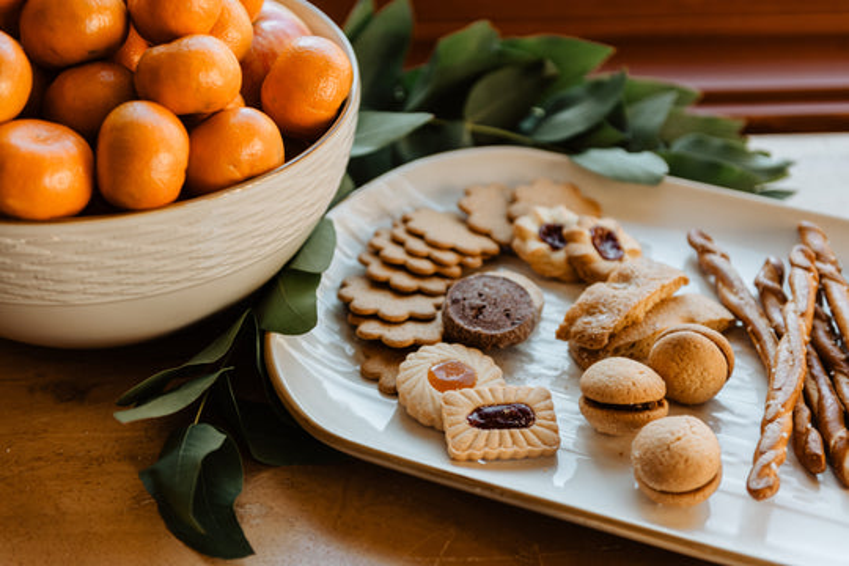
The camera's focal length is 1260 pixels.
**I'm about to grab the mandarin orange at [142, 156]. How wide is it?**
Looks like 1.7 inches.

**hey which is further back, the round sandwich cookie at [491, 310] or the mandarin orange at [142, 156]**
The round sandwich cookie is the farther one.

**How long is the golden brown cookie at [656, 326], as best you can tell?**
My estimate is 2.9 inches.

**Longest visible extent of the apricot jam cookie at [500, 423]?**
Probably 1.9 inches.

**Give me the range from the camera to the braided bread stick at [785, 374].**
I'd estimate 22.1 inches.

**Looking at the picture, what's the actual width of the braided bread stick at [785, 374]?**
It measures about 0.6 inches.

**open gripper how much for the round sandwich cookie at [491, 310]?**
My estimate is 1.9 inches.

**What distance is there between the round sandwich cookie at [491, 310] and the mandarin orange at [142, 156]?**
I get 7.4 inches.

